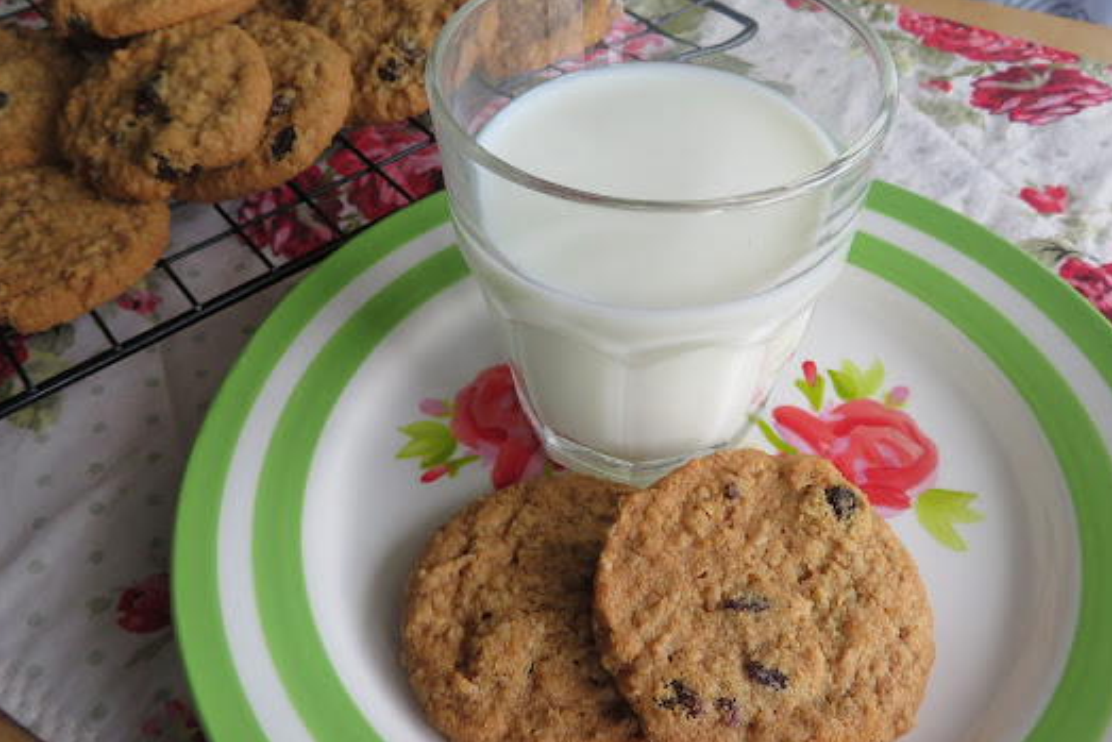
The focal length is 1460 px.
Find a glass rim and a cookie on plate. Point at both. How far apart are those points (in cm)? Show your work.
Glass rim: at (666, 205), depth ≈ 25.0 cm
Cookie on plate: at (764, 619), depth ≈ 26.7 cm
Difference in the image plane ≈ 7.5 cm
Depth difference = 26.7 − 25.0 = 1.7 cm
Distance = √(difference in the image plane² + depth difference²) = √(7.5² + 1.7²) = 7.7 cm
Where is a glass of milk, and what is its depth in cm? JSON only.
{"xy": [653, 186], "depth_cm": 29.0}
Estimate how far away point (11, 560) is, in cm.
30.9
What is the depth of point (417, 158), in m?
0.408
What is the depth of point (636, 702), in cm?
25.8
